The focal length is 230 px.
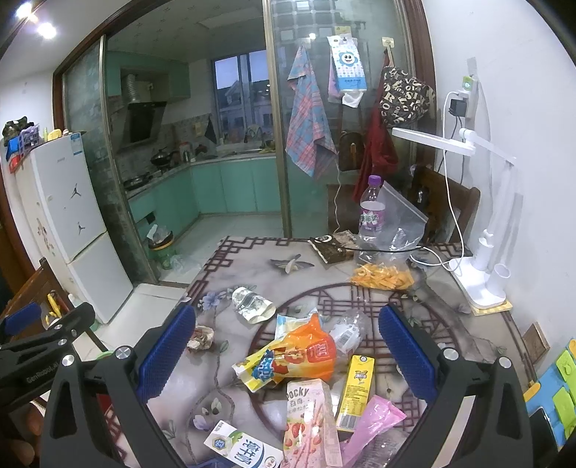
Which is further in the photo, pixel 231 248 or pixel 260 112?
pixel 260 112

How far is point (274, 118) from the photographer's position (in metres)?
1.007

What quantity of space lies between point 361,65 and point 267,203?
2.152 m

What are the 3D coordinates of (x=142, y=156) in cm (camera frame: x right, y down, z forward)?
(-185.7, -100.5, 235.3)

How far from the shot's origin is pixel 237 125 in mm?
2912

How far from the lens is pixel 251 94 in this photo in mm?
2708

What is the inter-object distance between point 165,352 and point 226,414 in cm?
32.7

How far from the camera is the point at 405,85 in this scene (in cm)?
70.2

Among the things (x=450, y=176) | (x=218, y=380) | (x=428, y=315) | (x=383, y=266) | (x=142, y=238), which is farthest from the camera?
(x=142, y=238)

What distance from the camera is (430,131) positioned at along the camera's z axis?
83.5 centimetres

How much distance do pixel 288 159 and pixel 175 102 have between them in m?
2.854

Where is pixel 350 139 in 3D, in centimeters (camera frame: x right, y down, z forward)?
(28.9, -43.9, 96.3)

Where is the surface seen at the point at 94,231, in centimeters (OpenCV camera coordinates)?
(-148.3, -3.7, 127.4)

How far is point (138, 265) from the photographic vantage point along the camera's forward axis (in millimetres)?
1727

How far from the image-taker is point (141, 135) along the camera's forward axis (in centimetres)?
216.1

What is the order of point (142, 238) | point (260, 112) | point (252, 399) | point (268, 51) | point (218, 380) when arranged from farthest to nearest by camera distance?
point (260, 112), point (142, 238), point (268, 51), point (218, 380), point (252, 399)

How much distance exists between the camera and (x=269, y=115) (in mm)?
2796

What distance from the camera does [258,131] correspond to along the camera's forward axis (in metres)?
2.806

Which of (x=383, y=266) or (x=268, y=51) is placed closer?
(x=383, y=266)

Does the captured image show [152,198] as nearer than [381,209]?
No

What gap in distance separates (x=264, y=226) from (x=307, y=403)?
235.0cm

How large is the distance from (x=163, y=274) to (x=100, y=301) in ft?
2.274

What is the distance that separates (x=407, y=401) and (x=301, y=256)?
0.498 meters
